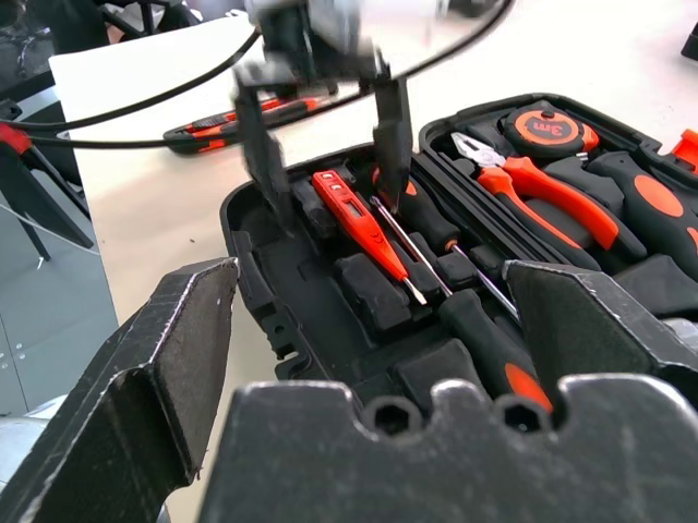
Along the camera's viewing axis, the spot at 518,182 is 28 cm out.
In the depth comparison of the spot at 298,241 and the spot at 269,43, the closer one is the spot at 269,43.
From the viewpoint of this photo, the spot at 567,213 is 26 cm away.
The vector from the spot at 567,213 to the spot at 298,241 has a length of 17 cm.
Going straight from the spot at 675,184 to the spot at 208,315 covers 31 cm.
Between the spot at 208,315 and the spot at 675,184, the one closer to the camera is the spot at 208,315.
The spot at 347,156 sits 31 cm from the camera.
